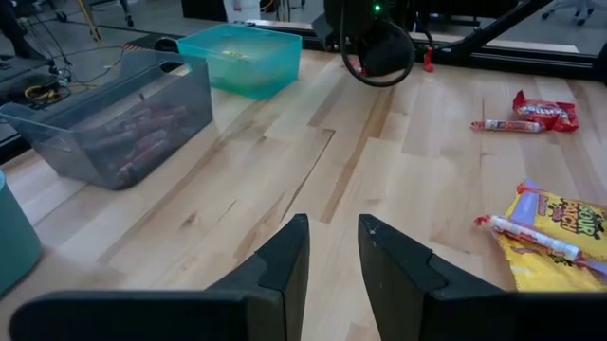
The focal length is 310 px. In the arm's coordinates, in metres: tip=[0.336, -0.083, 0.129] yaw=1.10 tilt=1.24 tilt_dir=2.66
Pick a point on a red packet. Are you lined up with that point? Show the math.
Red packet: at (553, 114)
Where the gripper would land if lowered straight down: below the picture
Gap right in the picture ≈ 0.307 m
Gap up in the picture ≈ 0.276 m
Picture right, in the arm's axes = (cos(yaw), sin(yaw)) = (cos(1.10), sin(1.10)) = (0.454, 0.891)
Picture up, in the arm's axes = (-sin(yaw), cos(yaw)) = (-0.891, 0.454)
Move = gap right · picture right + gap up · picture up = 0.307 · (0.454, 0.891) + 0.276 · (-0.891, 0.454) = (-0.107, 0.399) m
Target = tip + move = (0.336, -0.083) + (-0.107, 0.399) = (0.229, 0.316) m
Length of the move = √((-0.107)² + 0.399²) = 0.413 m
Lined up (within 0.02 m)? 0.413 ≥ 0.02, so no
